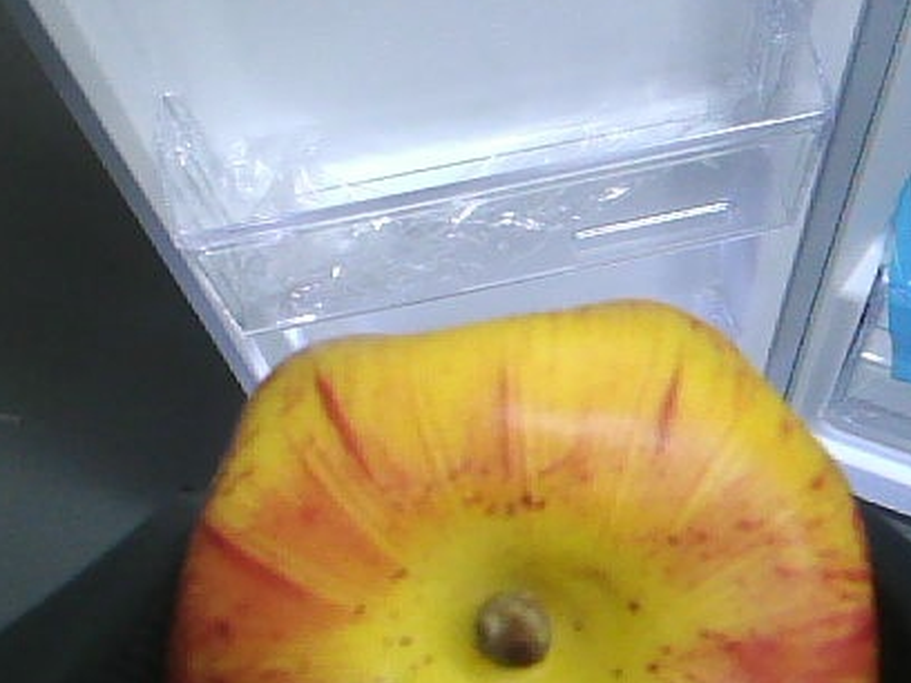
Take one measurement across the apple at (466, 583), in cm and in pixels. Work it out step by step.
True span ≈ 5.8 cm
Opposite edges: (181, 583), (871, 583)
Apparent span = 871 - 181 = 690 px
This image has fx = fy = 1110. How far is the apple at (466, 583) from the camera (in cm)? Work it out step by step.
Distance from the camera = focal length × true span / apparent span = 1110 × 5.8 / 690 = 9.3 cm
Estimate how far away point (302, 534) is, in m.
0.09
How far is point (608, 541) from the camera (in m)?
0.09
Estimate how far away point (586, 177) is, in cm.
46.3
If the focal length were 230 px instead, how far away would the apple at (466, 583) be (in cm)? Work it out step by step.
Distance from the camera = focal length × true span / apparent span = 230 × 5.8 / 690 = 1.9 cm
